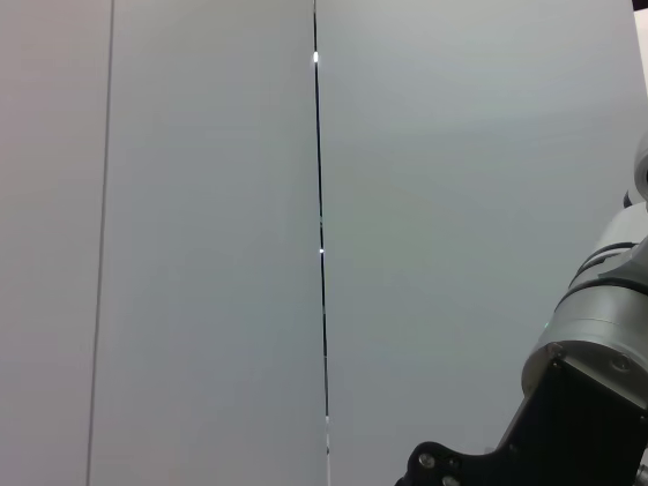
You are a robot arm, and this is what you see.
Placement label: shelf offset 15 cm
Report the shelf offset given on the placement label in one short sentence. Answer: The shelf offset is 15 cm.
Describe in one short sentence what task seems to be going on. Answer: No clear task is visible; the camera is just facing plain, pale panels with part of a robot arm at the side.
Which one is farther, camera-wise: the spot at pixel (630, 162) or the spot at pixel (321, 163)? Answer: The spot at pixel (321, 163).
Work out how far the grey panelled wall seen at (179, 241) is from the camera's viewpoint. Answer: 623 mm.
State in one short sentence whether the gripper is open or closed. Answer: It can't be determined, because no gripper fingers or jaws are clearly visible.
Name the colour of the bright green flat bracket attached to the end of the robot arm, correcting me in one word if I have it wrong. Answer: Black
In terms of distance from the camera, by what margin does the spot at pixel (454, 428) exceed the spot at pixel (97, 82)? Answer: 250 mm.
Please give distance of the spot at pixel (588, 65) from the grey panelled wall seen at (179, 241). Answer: 510 mm.
